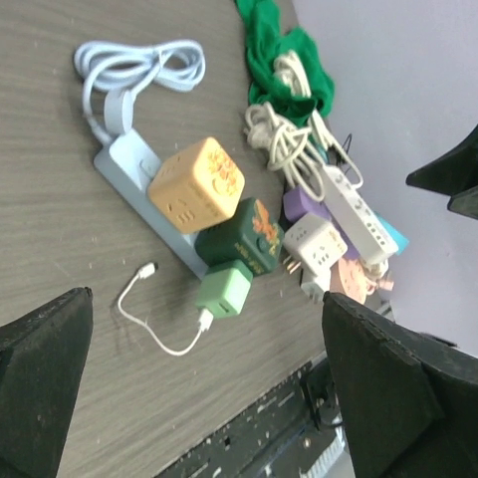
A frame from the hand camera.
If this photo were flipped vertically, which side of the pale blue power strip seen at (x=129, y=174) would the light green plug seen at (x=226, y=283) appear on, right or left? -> right
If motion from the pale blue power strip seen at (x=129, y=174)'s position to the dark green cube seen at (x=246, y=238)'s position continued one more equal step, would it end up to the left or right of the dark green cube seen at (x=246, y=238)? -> right
